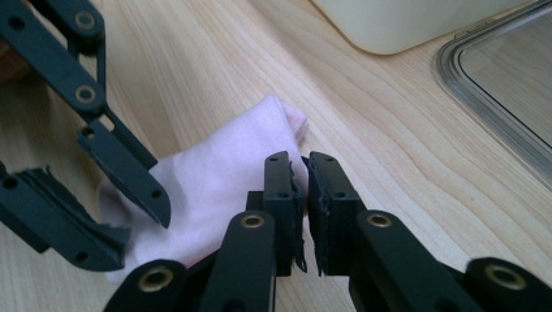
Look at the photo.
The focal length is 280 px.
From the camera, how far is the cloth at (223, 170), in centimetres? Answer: 9.6 centimetres.
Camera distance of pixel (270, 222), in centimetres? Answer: 6.1 centimetres.
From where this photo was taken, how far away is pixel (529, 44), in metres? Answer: 0.197 metres.
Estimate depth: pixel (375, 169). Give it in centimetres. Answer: 14.4 centimetres.
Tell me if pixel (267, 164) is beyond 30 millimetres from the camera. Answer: Yes.
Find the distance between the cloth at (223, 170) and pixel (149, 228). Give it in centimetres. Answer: 3.4 centimetres.
